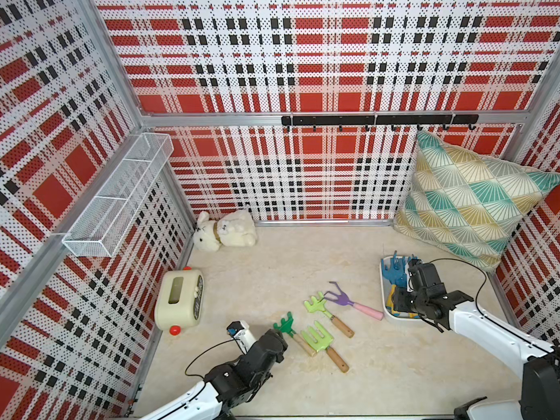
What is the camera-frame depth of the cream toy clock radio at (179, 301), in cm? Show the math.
Actual size ≈ 20.7 cm
Edges: (179, 269), (179, 333)
Apparent size = 333 - 269 = 64 px
Focal length ≈ 300 px
Distance = focal length * actual size / apparent size = 300 * 20.7 / 64 = 97.0 cm
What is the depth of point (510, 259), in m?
1.05
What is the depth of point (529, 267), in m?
0.95
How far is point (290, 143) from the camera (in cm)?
100.9
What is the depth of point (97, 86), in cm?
76.4
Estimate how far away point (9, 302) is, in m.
0.52
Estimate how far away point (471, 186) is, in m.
0.90
